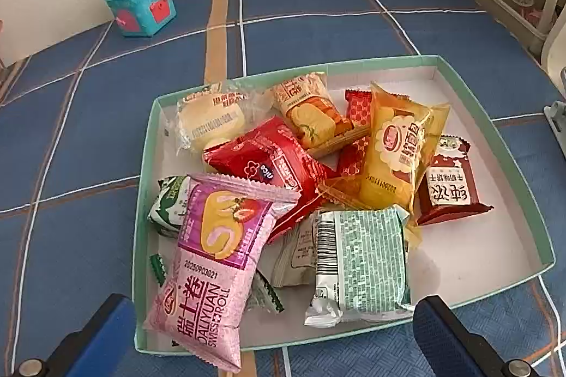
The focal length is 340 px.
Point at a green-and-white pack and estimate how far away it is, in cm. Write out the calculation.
Pixel: (361, 261)
Endpoints: (351, 210), (359, 320)
Span in the image = sqrt((359 - 351)**2 + (320 - 210)**2) = 110 px
True span ~ 6.3 cm
Distance = focal length * true span / span in the image = 340 * 6.3 / 110 = 19.5 cm
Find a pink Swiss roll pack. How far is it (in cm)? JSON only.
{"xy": [211, 267], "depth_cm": 16.4}
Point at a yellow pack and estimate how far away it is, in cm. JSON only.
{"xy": [402, 141], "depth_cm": 19.8}
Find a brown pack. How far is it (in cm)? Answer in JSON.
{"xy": [449, 185], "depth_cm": 21.8}
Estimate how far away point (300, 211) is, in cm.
22.7
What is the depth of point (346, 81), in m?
0.311
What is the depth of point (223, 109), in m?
0.244
